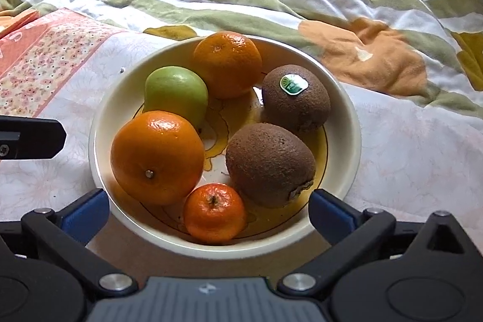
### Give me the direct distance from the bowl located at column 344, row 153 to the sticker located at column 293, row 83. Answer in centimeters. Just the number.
6.4

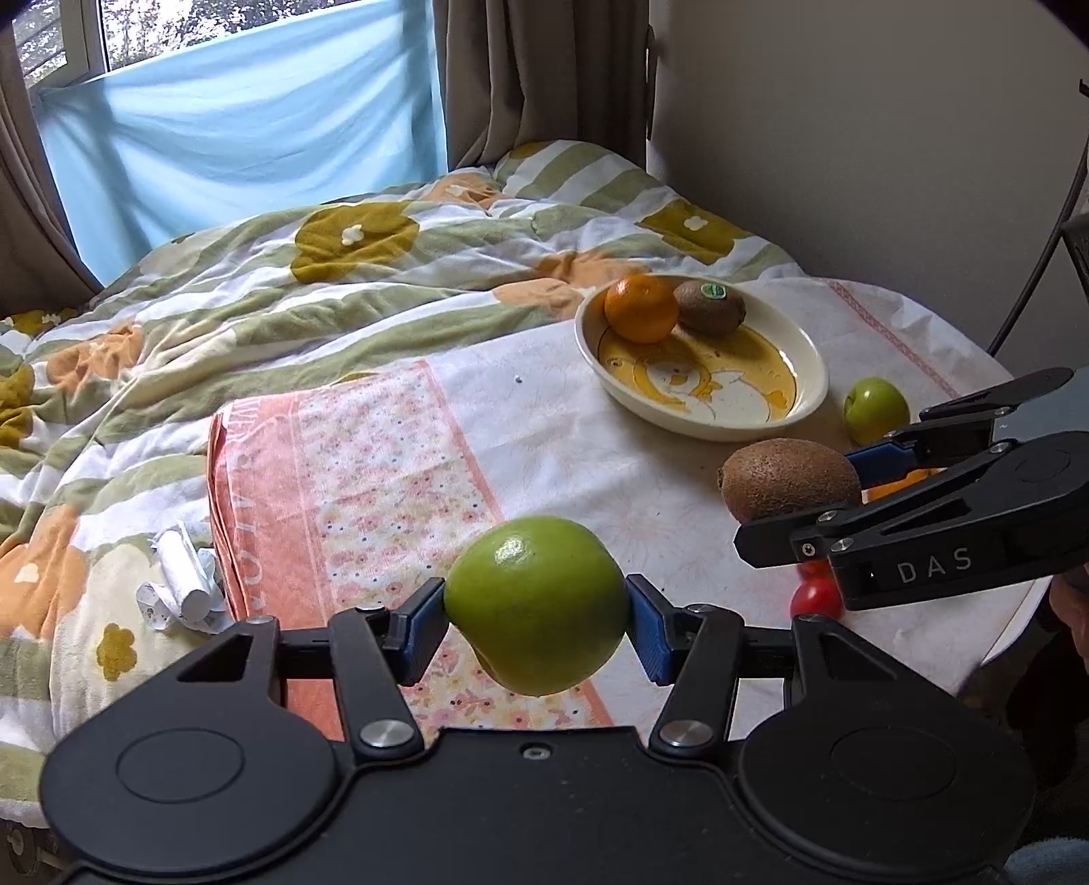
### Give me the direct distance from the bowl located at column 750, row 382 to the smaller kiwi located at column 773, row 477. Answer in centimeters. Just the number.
22.0

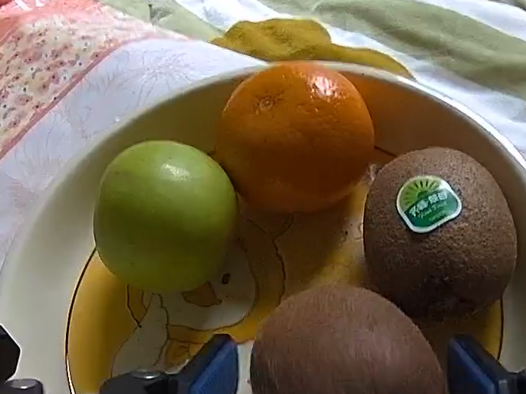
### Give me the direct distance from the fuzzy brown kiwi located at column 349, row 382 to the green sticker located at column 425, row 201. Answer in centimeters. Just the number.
7.2

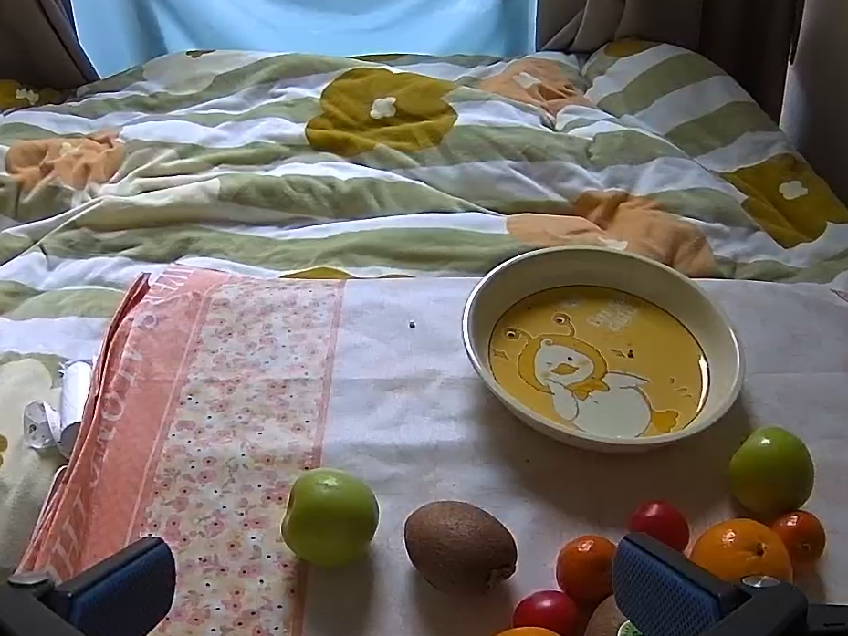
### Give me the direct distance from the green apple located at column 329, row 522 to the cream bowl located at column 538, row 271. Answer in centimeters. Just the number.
27.3

